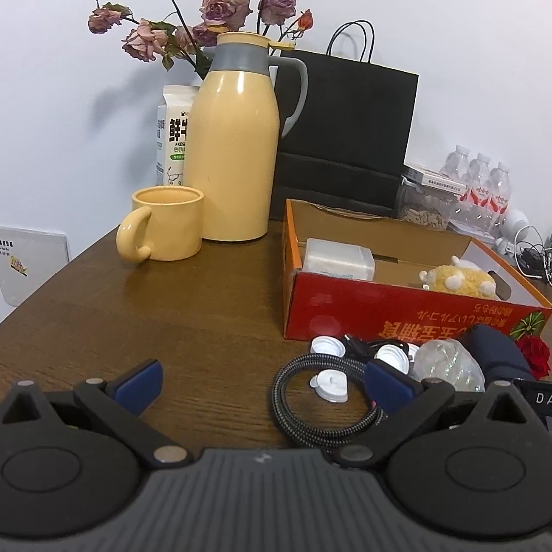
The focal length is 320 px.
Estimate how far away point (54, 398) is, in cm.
7.8
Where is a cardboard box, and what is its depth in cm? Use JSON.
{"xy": [392, 305], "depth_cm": 25.6}
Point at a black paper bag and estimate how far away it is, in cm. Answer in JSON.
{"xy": [342, 156], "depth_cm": 51.9}
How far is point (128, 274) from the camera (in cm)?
35.2
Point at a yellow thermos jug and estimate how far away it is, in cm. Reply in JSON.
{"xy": [234, 121], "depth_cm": 37.8}
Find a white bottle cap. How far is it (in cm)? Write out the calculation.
Pixel: (328, 345)
Edges: (311, 343), (345, 348)
Size in pixels = √((345 − 311)² + (348 − 343)²) = 34 px
True size ≈ 3.0 cm
Depth = focal length × true size ÷ size in pixels = 320 × 3.0 ÷ 34 = 28.2 cm
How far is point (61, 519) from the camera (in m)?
0.033
